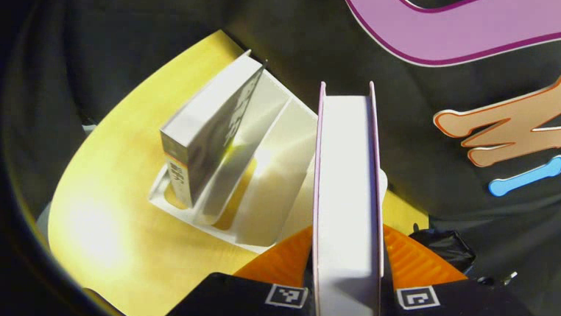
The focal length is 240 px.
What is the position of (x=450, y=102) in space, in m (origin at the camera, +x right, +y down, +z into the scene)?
(0.283, -0.102, 0.308)

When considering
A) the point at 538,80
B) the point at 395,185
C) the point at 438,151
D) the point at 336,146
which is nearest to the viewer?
the point at 336,146

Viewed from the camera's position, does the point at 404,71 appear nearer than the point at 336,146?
No

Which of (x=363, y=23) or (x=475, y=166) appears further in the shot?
(x=475, y=166)

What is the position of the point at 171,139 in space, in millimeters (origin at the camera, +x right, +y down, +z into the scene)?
(-92, -13, 180)

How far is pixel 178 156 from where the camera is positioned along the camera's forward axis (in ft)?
0.659

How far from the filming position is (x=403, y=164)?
21.75 inches

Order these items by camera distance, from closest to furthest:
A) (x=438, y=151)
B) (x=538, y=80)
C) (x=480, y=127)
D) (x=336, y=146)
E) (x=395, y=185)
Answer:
1. (x=336, y=146)
2. (x=538, y=80)
3. (x=480, y=127)
4. (x=438, y=151)
5. (x=395, y=185)

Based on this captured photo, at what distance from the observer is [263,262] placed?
0.104m

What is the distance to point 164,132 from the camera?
17.6 centimetres

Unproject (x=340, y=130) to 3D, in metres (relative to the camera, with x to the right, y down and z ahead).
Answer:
(0.032, -0.017, 0.123)

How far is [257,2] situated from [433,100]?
371mm

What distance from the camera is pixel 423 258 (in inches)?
3.44

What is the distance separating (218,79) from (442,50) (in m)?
0.246

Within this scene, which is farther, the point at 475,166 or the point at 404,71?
the point at 475,166

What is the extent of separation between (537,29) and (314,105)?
17.94 inches

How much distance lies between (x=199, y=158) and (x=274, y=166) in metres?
0.281

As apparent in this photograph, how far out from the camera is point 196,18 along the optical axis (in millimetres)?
409

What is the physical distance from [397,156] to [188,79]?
21.06 inches

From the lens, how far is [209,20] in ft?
1.373

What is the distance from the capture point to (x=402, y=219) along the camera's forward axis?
0.794 m

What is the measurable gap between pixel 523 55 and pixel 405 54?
0.672 ft

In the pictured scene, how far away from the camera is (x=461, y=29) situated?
0.152 metres
